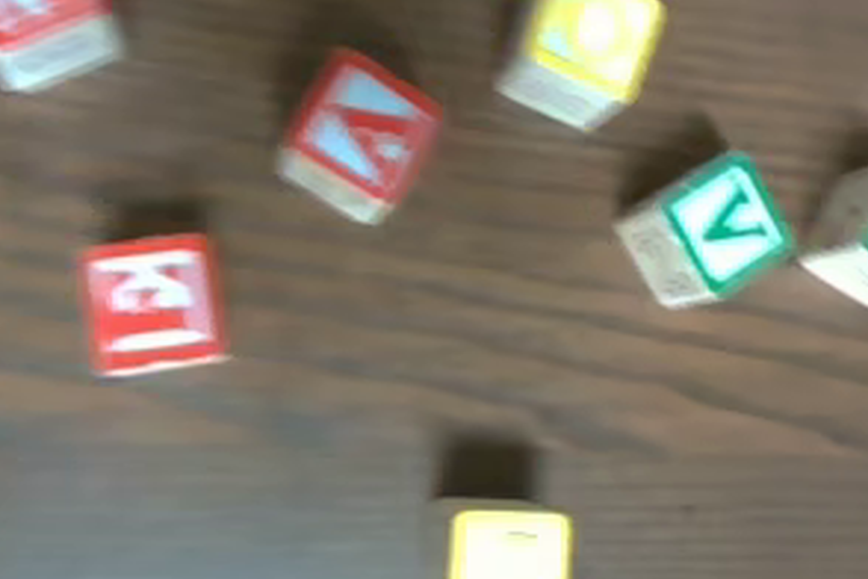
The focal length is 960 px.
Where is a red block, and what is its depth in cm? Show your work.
Position in the image: (149, 279)
Edges: (142, 239), (162, 368)
Span in the image = √((162 − 142)² + (368 − 239)²) = 131 px
True span ≈ 3.1 cm
Depth = focal length × true span / span in the image = 960 × 3.1 / 131 = 22.7 cm
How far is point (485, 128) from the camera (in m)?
0.273
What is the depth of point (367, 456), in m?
0.269
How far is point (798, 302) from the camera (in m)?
0.292
